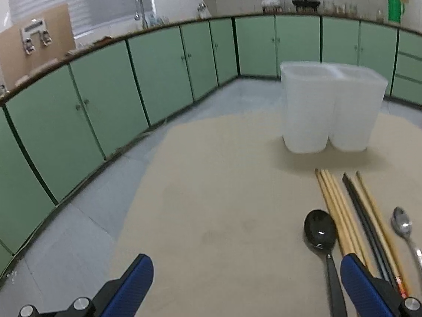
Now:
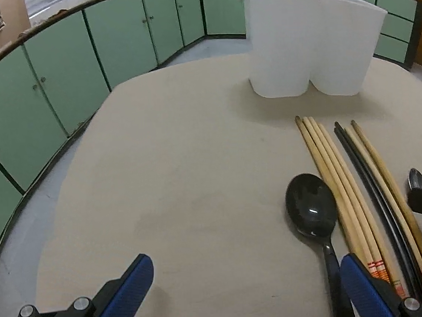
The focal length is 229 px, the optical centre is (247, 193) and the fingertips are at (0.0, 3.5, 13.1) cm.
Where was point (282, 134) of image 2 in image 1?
[304, 181]
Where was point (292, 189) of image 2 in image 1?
[308, 219]
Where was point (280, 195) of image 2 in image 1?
[299, 223]
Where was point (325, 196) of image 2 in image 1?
[329, 223]
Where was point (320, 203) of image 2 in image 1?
[326, 227]
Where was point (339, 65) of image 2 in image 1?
[350, 129]
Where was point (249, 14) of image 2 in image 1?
[285, 90]
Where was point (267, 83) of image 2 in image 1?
[296, 141]
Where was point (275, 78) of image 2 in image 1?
[302, 138]
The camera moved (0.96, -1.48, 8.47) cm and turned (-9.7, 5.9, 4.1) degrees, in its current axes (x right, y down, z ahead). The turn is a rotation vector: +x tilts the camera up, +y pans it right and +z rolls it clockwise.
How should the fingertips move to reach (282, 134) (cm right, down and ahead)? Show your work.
Same point in image 1: (304, 181)
Lens distortion: small
Corrected for the turn = (304, 181) rotated by (9.7, -5.9, -4.1) degrees = (278, 139)
Disparity in y = 139 - 134 = 5 px, too small to triangulate
Depth by eye: about 20.1 cm
Right of the camera: about 3.2 cm
Down from the camera: about -5.4 cm
From the fingertips = (right, down, depth) - fingertips = (3.2, -5.4, 20.1) - (0.0, 3.5, 13.1) = (3.2, -8.9, 7.0) cm
Between the fingers? no
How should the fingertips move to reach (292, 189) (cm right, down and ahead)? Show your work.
Same point in image 1: (308, 219)
Lens distortion: small
Corrected for the turn = (308, 219) rotated by (9.7, -5.9, -4.1) degrees = (283, 176)
Disparity in y = 176 - 189 = -13 px
Pixels from centre = 176 - 193 = -17 px
Depth = (focal length * move down - pixels from centre * move ahead) / disparity = (229 * (-1.48) - (-17) * 8.47) / (-13) = (-338.92 - (-143.99)) / (-13) = -194.93 / (-13) = 15.0 cm
Right of the camera = (x - centre x) * depth / focal length = (292 - 247) * 15.0 / 229 = 2.9 cm
Down from the camera = (y - centre y) * depth / focal length = (189 - 193) * 15.0 / 229 = -0.3 cm
From the fingertips = (right, down, depth) - fingertips = (2.9, -0.3, 15.0) - (0.0, 3.5, 13.1) = (2.9, -3.8, 1.9) cm
Between the fingers? no
